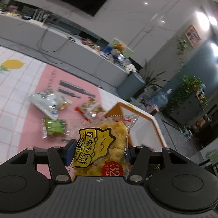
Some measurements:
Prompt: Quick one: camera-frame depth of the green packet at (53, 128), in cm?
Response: ~30.5 cm

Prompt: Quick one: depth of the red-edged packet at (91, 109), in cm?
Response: ~43.1 cm

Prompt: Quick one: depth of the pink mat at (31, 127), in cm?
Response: ~28.8 cm

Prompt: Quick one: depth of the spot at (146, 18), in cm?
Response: ~145.7 cm

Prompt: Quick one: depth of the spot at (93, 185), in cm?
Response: ~5.4 cm

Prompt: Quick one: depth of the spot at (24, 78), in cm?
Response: ~37.0 cm

